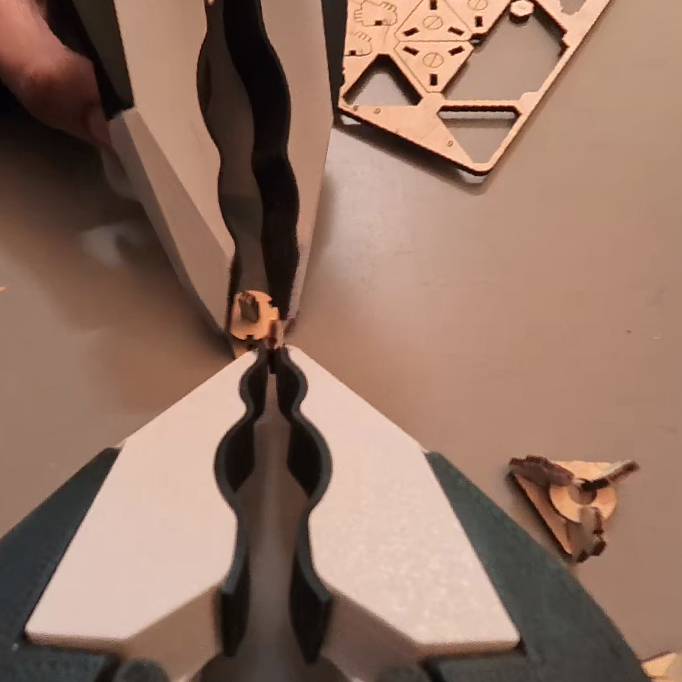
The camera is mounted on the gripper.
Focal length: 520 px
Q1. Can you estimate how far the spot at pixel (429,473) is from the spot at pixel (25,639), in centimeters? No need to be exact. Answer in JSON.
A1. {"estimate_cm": 7}

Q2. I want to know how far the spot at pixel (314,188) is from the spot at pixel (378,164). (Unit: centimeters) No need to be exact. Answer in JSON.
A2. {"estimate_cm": 5}

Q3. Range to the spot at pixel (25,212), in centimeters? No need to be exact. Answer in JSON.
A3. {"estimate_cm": 19}

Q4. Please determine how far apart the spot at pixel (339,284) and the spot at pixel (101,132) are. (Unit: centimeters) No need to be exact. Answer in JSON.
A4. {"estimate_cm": 9}

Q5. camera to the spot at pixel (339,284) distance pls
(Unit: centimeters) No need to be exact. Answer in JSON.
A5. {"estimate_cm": 19}

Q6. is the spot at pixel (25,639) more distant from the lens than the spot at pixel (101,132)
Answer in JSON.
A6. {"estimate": false}

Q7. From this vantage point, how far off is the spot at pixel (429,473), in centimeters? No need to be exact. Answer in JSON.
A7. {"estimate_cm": 9}

